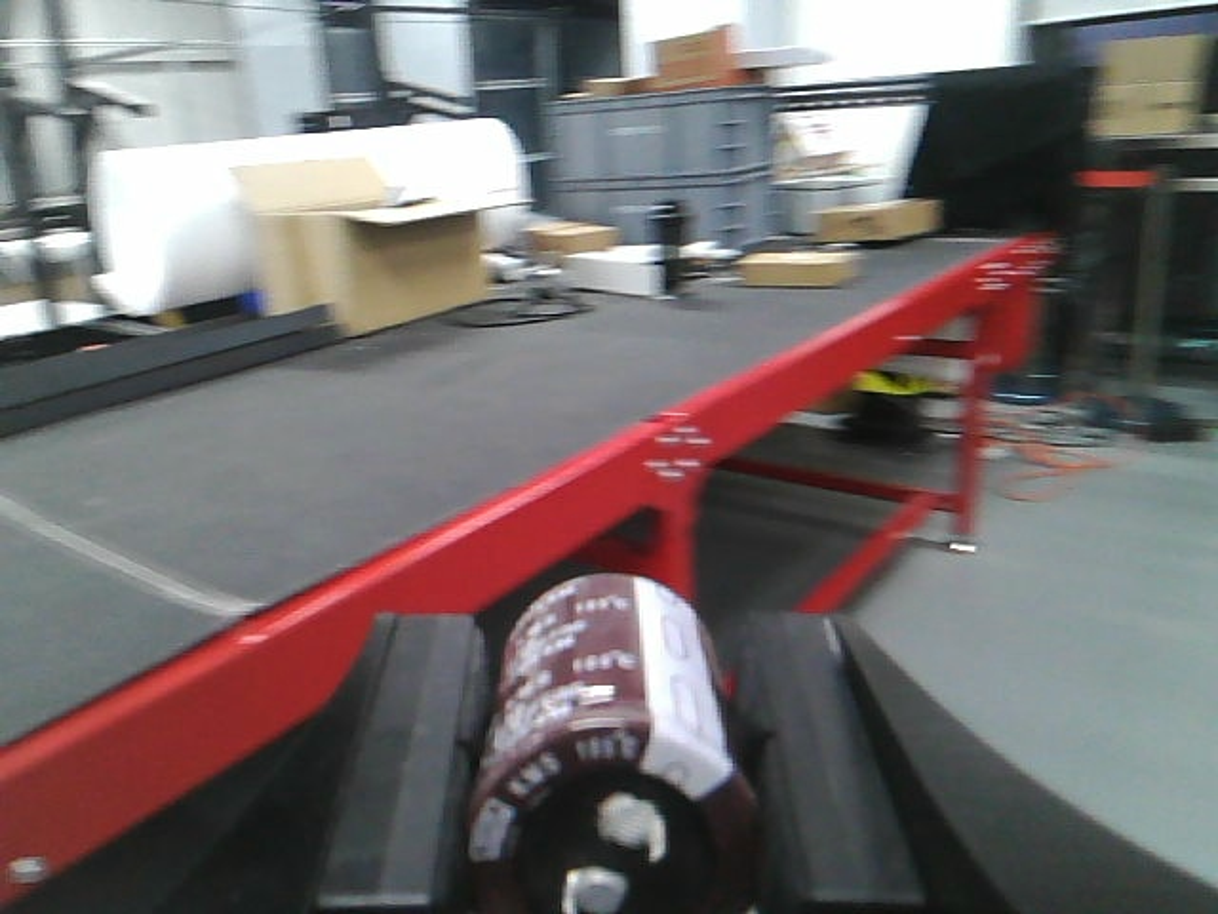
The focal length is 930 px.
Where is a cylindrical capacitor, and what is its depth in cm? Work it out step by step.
Pixel: (600, 734)
Edge pixels: (484, 743), (731, 743)
Span in pixels = 731 - 484 = 247 px
Physical span ≈ 2.6 cm
Depth = focal length · physical span / span in pixels = 930 · 2.6 / 247 = 9.8 cm
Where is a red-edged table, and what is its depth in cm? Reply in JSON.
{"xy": [474, 534], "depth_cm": 91.1}
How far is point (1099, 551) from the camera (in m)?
3.11
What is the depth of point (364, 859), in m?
0.08
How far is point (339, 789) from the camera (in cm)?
8.5
